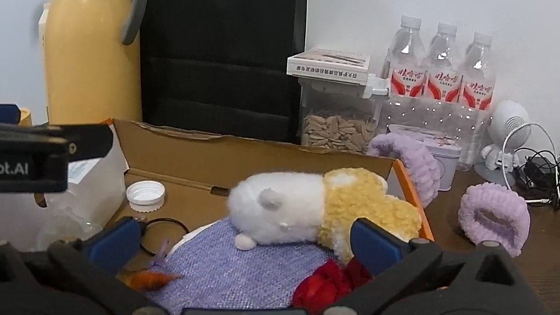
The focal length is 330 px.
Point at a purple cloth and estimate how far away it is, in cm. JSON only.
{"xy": [240, 264], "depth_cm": 21.1}
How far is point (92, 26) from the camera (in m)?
0.346
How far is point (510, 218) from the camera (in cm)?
24.0
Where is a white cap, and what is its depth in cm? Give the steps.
Location: (144, 194)
Edge pixels: (127, 200), (165, 192)
Size in the image = √((165 − 127)² + (200 − 192)²) = 39 px
True size ≈ 4.0 cm
Depth = focal length × true size / size in the image = 330 × 4.0 / 39 = 33.8 cm
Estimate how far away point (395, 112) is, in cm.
45.7
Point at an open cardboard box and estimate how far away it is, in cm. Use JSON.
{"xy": [201, 151], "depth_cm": 35.6}
